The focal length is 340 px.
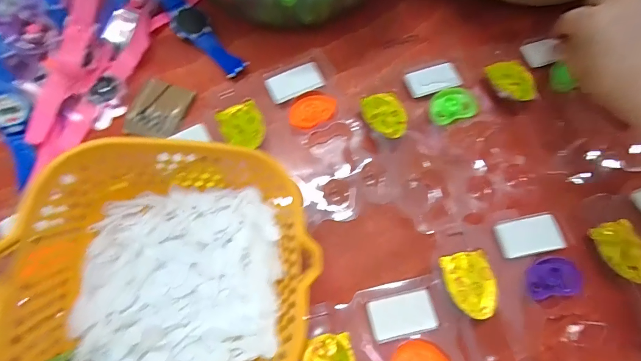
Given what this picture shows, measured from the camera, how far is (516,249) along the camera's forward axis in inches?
11.67

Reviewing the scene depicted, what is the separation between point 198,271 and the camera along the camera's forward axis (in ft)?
0.786

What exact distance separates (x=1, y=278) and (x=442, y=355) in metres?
0.287

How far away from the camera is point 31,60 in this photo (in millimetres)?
337

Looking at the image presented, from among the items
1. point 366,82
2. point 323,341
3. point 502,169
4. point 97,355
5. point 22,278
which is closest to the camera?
point 22,278

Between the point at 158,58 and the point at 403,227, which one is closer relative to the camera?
the point at 403,227

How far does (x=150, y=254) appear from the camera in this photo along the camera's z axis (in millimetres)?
238

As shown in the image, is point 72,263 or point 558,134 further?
point 558,134

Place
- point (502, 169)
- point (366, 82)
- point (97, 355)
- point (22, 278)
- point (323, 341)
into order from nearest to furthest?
point (22, 278) → point (97, 355) → point (323, 341) → point (502, 169) → point (366, 82)

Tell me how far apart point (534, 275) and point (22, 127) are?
0.484 m

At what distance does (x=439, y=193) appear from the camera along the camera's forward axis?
12.56 inches

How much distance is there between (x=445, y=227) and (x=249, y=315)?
0.186 meters

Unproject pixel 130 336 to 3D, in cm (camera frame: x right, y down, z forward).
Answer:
(-11.7, 9.6, 21.0)

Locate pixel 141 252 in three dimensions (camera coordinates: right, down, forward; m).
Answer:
(-0.124, 0.050, 0.238)

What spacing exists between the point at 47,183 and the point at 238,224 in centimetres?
11.5

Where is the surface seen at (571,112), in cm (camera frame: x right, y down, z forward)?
(24.8, -6.7, 33.8)

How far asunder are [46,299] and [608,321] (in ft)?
1.345

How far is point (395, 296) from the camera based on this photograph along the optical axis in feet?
0.951

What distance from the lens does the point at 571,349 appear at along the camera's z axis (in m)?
0.282

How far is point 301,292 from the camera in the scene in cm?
21.2

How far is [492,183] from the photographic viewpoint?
31.8 cm

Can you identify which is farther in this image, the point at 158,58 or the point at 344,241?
the point at 158,58

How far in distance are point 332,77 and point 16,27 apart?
1.027 feet
